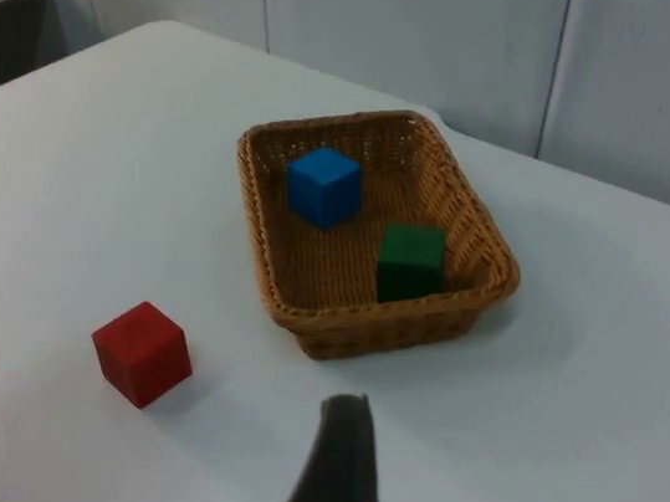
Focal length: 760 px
> Looking at the blue cube @ (322, 178) and the basket @ (317, 273), which would measure shorter in length if you took a ruler to it?
the blue cube
> which direction does the red cube @ (143, 354) need to be dragged to reach the green cube @ (412, 252), right or left?
right
> In camera-relative terms, what left/right, up/down and forward/back movement carries the basket @ (317, 273) to the position of the red cube @ (143, 354)? Report lengths in cm.
left by 12.7 centimeters, down by 5.3 centimeters, back by 11.7 centimeters
> which way does the blue cube @ (322, 178) move in the image to get to the red cube @ (143, 354), up or down?
down
> Which way in the image, up or down, should the robot move the green cube @ (412, 252) to put it at the red cube @ (143, 354)?
down
> To put the red cube @ (143, 354) where the blue cube @ (322, 178) is, should it go right or left in the photo?
right
